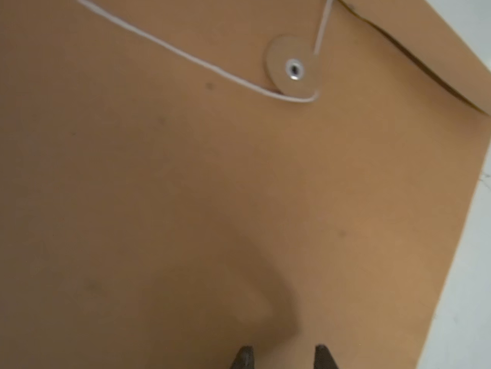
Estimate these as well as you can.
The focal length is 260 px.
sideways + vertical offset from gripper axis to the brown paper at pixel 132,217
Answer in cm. 4.8 left, 4.2 up
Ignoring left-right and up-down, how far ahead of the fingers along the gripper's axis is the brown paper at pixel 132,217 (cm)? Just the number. 1.8
